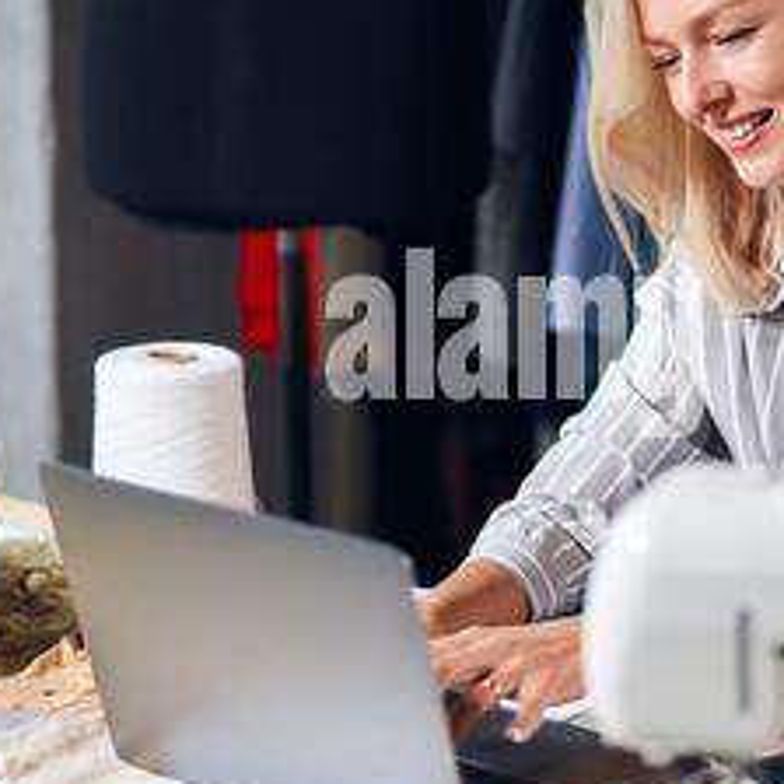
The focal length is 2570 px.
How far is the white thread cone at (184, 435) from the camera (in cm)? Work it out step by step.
Opposite edges: (177, 340), (177, 493)
Physical size ≈ 12.5 cm
Size in pixels = 493 - 340 = 153 px
Depth = focal length × physical size / size in pixels = 2570 × 12.5 / 153 = 210.0 cm
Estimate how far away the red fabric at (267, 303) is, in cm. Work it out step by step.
Opposite edges: (270, 229), (268, 353)
Physical size ≈ 16.6 cm
Size in pixels = √((270 - 268)² + (353 - 229)²) = 124 px
Depth = focal length × physical size / size in pixels = 2570 × 16.6 / 124 = 344.0 cm
